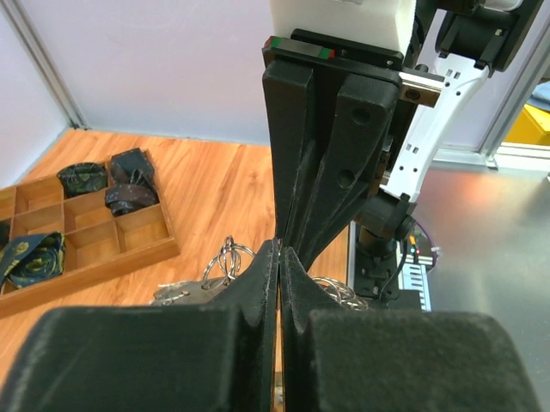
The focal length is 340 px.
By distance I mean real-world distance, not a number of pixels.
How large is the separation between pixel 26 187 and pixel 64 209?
0.119m

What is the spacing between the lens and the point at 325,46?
142 millimetres

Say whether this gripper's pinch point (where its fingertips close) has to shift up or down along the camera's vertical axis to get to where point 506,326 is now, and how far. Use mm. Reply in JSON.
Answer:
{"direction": "down", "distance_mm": 159}

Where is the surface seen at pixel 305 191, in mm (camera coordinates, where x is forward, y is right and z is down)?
(173, 13, -9)

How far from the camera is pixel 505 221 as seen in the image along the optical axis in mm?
630

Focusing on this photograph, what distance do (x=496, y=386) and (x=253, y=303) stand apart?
0.058 m

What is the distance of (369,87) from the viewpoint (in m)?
0.131

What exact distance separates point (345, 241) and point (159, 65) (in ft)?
1.823

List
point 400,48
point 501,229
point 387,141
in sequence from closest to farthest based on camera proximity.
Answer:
point 400,48 < point 387,141 < point 501,229

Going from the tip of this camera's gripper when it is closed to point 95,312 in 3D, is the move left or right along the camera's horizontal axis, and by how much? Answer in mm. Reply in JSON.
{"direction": "left", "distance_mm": 18}

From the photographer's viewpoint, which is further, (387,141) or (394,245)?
(394,245)

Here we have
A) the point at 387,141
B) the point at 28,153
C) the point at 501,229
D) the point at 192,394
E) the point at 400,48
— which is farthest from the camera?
the point at 28,153

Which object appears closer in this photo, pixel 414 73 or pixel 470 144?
pixel 414 73

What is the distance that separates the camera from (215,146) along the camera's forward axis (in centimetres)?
78.7

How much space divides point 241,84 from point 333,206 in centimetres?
64.6

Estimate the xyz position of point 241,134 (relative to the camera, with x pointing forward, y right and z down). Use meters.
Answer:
(0.843, -0.096, -0.188)

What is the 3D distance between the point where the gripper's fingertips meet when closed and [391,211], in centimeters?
36.1

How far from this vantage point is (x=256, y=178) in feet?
2.353

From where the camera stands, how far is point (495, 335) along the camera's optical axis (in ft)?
0.109

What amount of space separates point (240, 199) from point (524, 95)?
591 millimetres

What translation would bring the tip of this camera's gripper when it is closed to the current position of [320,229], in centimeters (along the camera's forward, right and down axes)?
(2.5, 2.2, -0.8)

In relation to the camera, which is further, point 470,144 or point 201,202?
point 470,144

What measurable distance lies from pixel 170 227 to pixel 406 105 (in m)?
0.485

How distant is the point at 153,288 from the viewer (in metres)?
0.551

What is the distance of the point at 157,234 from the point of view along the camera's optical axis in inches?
24.32

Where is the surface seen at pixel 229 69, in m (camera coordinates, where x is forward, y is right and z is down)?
(0.720, -0.109, -0.300)

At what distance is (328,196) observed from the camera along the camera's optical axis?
16.6 cm
